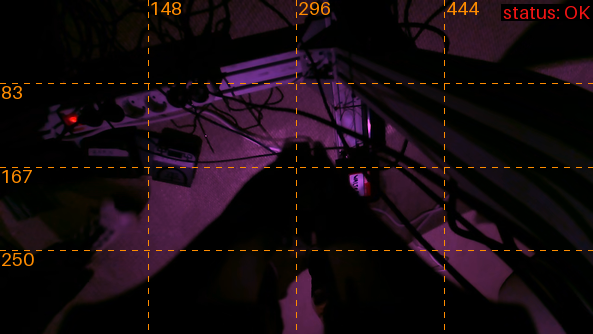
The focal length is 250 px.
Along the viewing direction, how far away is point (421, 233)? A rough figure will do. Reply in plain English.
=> Depth: 895 mm.
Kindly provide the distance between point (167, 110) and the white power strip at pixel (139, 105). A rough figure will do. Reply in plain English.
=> About 48 mm, straight-line.
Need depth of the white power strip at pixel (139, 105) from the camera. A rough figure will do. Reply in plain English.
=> Maybe 473 mm.
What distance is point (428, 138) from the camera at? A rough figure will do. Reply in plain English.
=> Close to 197 mm.
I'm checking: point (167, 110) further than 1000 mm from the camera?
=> No
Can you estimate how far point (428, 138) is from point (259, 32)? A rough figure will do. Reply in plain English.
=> 440 mm
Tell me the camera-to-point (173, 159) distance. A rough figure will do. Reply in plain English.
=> Somewhere near 608 mm.
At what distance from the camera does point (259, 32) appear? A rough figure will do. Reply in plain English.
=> Maybe 507 mm.
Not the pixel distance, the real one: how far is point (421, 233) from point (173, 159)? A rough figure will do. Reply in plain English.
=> Roughly 831 mm.
